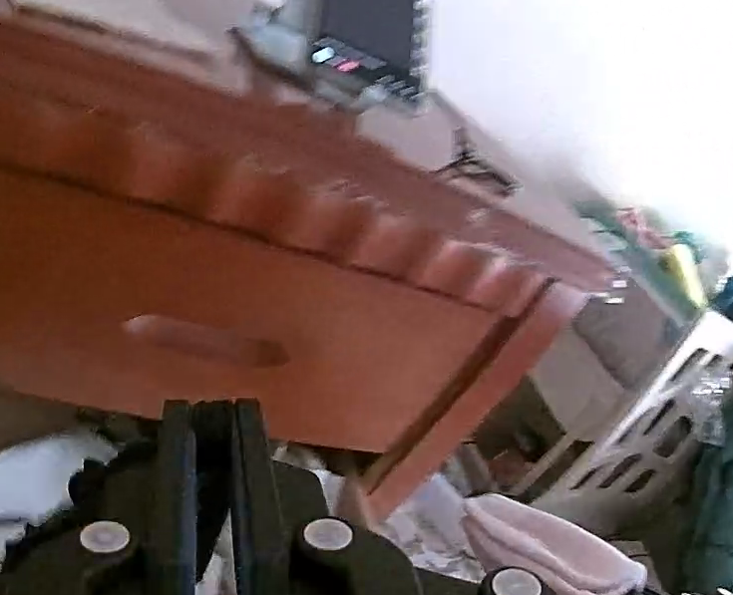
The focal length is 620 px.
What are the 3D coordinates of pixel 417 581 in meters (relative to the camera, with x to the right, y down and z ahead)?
(0.008, 0.036, 0.072)

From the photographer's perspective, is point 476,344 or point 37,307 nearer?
point 37,307

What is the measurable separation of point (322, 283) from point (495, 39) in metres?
0.512

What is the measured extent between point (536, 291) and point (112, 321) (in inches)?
10.61

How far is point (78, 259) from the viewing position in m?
0.279

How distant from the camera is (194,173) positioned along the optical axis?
0.876ft

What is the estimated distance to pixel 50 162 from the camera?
0.784 feet

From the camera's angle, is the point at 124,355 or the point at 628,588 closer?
the point at 628,588

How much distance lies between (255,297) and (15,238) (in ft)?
0.437

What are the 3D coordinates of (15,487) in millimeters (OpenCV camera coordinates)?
(-217, 128, 333)

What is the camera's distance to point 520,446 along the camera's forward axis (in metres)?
1.174

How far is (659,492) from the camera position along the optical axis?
1042mm

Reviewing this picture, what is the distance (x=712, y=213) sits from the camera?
107.9cm

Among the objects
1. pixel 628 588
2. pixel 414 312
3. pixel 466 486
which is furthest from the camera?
pixel 466 486

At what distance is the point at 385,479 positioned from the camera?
49.0 cm

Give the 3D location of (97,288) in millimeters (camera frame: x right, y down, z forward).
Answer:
(-138, -4, 294)

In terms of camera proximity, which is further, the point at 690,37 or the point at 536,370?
the point at 536,370

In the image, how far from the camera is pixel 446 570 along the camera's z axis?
0.798m

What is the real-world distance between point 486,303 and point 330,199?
0.145 meters

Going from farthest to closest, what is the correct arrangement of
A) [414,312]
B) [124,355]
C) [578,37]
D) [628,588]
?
[578,37]
[414,312]
[124,355]
[628,588]

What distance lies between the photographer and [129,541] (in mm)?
72

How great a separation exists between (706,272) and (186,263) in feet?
2.882

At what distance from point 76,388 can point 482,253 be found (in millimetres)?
256
